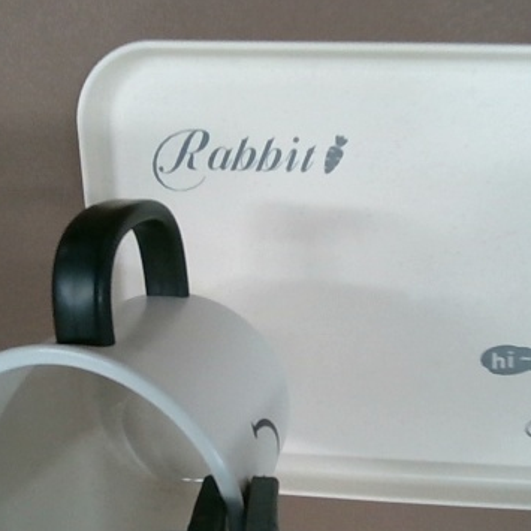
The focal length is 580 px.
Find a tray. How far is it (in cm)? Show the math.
Pixel: (482, 244)
Endpoints: (411, 501), (415, 45)
Apparent span = sqrt((415 - 411)^2 + (501 - 45)^2) = 456 px
Real span: about 22.4 cm
Distance = focal length * real span / apparent span = 580 * 22.4 / 456 = 28.5 cm
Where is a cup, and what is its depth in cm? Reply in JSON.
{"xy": [77, 443], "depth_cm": 20.4}
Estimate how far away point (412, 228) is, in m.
0.264
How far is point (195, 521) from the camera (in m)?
0.136
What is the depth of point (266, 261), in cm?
27.5
